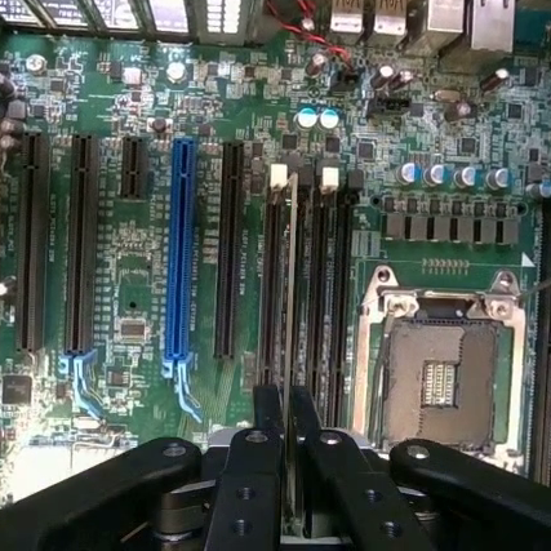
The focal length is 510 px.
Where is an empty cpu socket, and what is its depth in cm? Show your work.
Pixel: (438, 377)
Opposite edges: (356, 356), (523, 364)
Size in pixels = sqrt((523 - 356)**2 + (364 - 356)**2) = 167 px
Actual size ~ 7.6 cm
Distance = focal length * actual size / size in pixels = 510 * 7.6 / 167 = 23.2 cm
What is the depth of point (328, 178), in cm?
20.0
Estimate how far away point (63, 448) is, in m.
0.212
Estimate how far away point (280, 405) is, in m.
0.136
